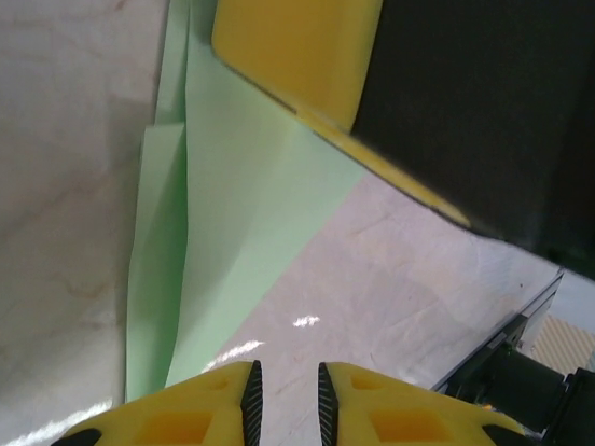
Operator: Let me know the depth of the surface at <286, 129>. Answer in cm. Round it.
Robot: It's about 12 centimetres away.
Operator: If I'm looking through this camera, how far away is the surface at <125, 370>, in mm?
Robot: Around 106 millimetres.
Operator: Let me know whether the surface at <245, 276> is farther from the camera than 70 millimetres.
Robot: yes
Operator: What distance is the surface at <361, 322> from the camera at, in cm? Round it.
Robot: It's about 20 centimetres away.
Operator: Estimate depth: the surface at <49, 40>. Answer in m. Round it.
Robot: Maybe 0.07 metres.
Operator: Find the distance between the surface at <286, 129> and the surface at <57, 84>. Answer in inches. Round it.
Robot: 2 inches
